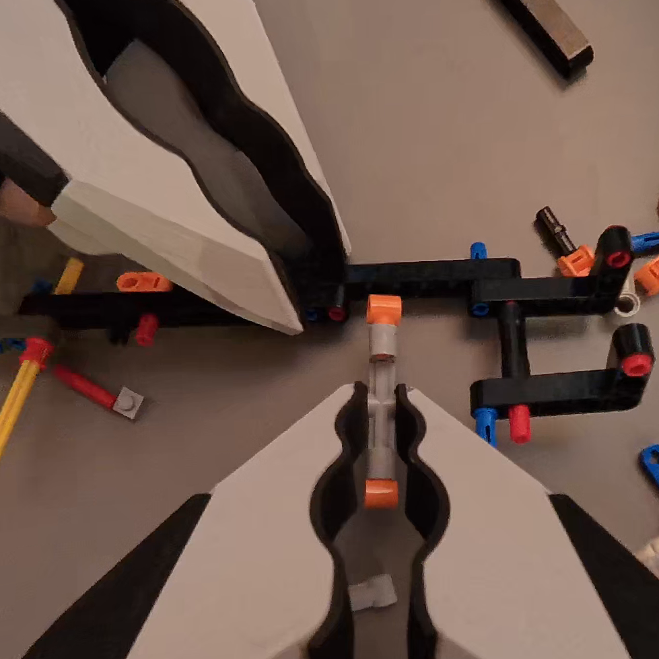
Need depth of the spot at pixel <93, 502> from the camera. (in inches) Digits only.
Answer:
6.8
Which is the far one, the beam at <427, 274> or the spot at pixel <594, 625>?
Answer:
beam at <427, 274>
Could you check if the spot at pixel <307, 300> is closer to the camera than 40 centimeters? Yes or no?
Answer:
Yes
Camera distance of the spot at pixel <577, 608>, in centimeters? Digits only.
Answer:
6.5
